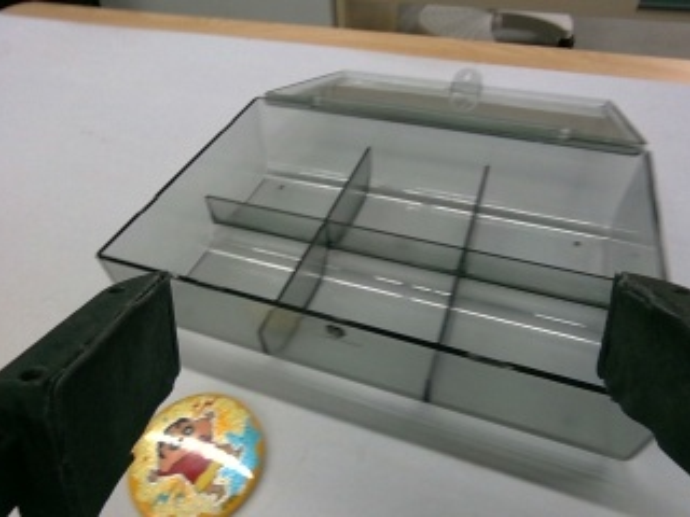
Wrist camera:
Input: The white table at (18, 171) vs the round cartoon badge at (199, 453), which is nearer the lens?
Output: The round cartoon badge.
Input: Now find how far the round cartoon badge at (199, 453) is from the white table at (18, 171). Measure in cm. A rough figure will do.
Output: 23cm.
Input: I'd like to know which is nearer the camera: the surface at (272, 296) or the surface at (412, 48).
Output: The surface at (272, 296).
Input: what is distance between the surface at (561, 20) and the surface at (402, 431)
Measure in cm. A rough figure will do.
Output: 201cm.
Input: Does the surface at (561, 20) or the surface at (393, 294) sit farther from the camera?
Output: The surface at (561, 20).
